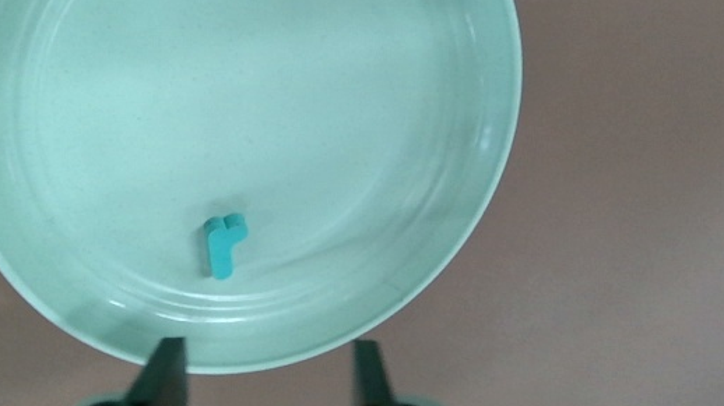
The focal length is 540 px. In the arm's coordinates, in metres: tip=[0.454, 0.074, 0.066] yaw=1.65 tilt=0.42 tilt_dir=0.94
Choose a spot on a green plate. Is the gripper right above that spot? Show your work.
Green plate: at (27, 256)
Where the gripper would land: (229, 264)
Error right in the image ≈ -0.069 m
Error up in the image ≈ 0.024 m
Image right, in the arm's axes = (cos(yaw), sin(yaw)) = (cos(1.65), sin(1.65)) = (-0.079, 0.997)
Image up, in the arm's axes = (-sin(yaw), cos(yaw)) = (-0.997, -0.079)
Move = error right * image right + error up * image up = -0.069 * (-0.079, 0.997) + 0.024 * (-0.997, -0.079) = (-0.018, -0.071) m
Goal = tip + move = (0.454, 0.074) + (-0.018, -0.071) = (0.436, 0.003) m
Length of the move = sqrt((-0.018)^2 + (-0.071)^2) = 0.073 m
Lined up (within 0.02 m)? 0.073 >= 0.02, so no
